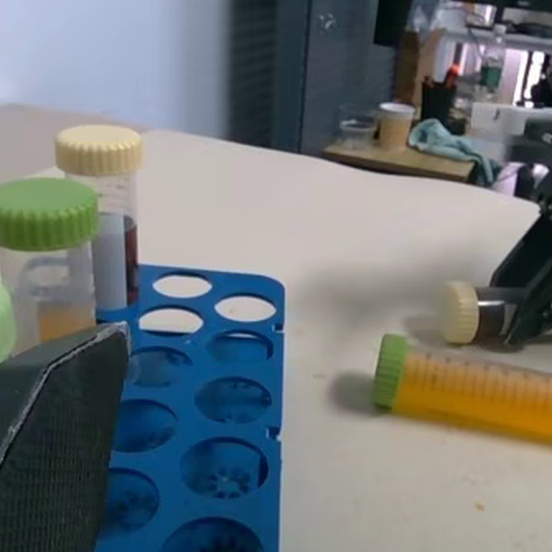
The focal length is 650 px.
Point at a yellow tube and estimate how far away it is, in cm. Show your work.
Pixel: (424, 384)
Opposite edges: (476, 429), (493, 362)
Span in pixels = sqrt((493 - 476)^2 + (429 - 362)^2) = 69 px
True span ≈ 3.2 cm
Distance = focal length * true span / span in pixels = 650 * 3.2 / 69 = 30.1 cm
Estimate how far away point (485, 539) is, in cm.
23.7
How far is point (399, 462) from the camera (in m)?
0.27
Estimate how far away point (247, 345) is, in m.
0.28
